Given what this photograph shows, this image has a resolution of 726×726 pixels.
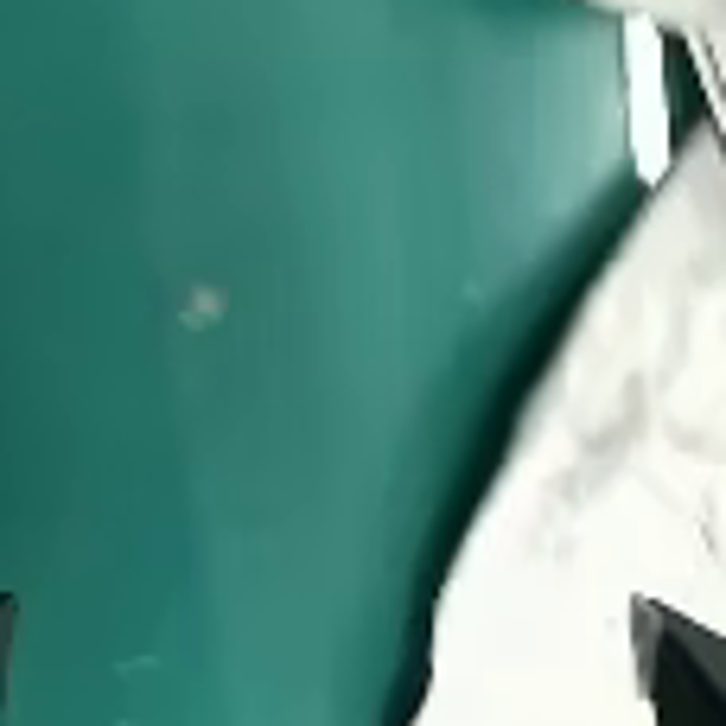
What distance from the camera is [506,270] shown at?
0.287 meters

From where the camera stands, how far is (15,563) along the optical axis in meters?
0.245

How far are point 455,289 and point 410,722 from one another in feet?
0.273

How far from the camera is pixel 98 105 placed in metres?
0.244

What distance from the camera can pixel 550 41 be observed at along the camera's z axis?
11.24 inches

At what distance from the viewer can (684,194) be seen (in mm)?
305

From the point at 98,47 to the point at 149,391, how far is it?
2.22 inches

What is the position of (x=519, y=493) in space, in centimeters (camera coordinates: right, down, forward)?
(3.0, 2.5, 29.5)

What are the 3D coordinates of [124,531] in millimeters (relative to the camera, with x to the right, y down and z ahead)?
(-40, 28, 254)

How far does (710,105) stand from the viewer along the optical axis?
1.004 feet

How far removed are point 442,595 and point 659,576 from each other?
52mm

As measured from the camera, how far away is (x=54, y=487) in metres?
0.247

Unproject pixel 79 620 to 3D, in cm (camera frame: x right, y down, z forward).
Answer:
(-4.7, 4.3, 25.2)

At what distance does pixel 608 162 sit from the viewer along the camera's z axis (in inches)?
11.64

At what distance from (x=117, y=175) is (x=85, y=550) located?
0.203 ft

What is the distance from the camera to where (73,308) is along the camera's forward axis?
0.245m

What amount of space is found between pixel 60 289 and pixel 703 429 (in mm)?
141

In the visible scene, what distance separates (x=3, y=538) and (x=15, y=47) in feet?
0.254
